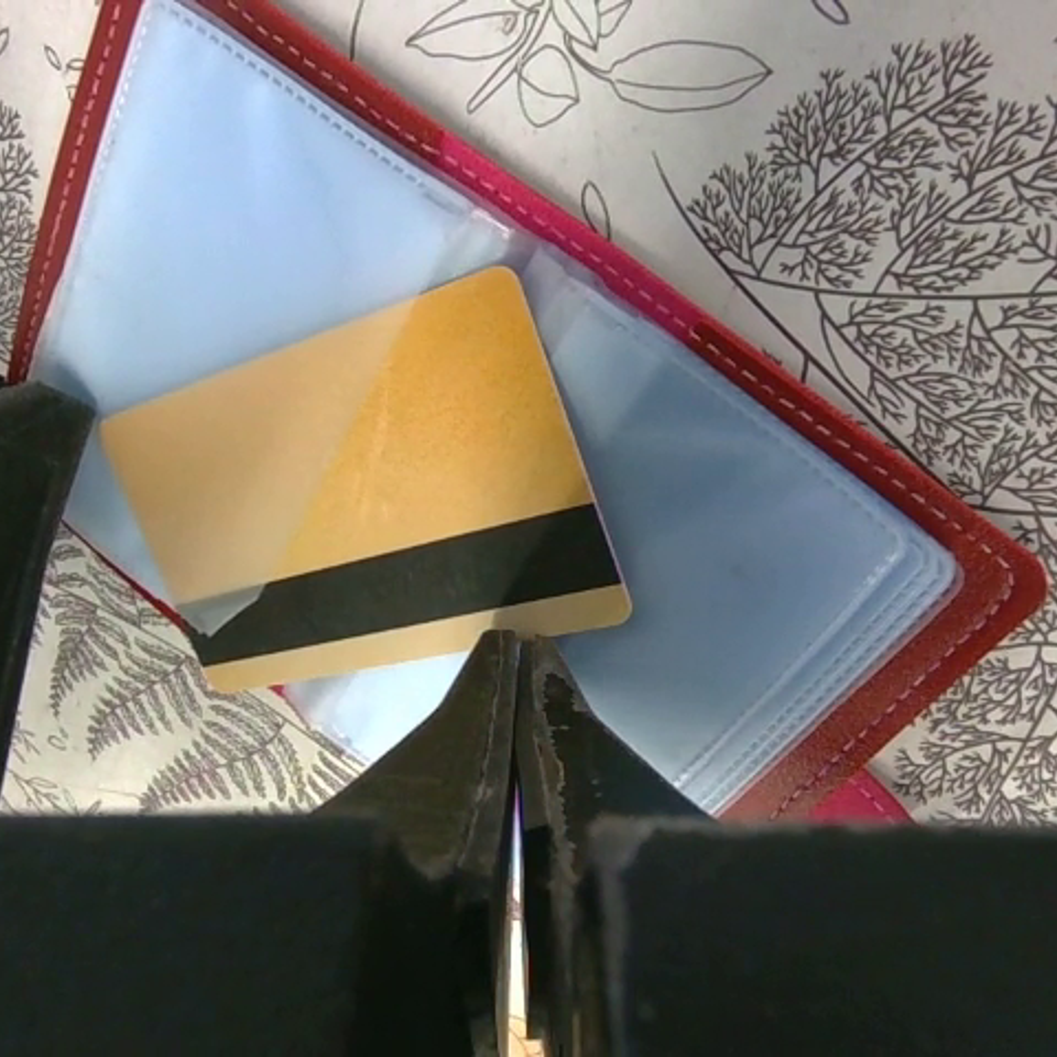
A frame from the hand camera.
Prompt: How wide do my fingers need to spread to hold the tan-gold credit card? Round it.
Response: approximately 5 cm

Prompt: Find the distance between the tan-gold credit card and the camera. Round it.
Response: approximately 15 cm

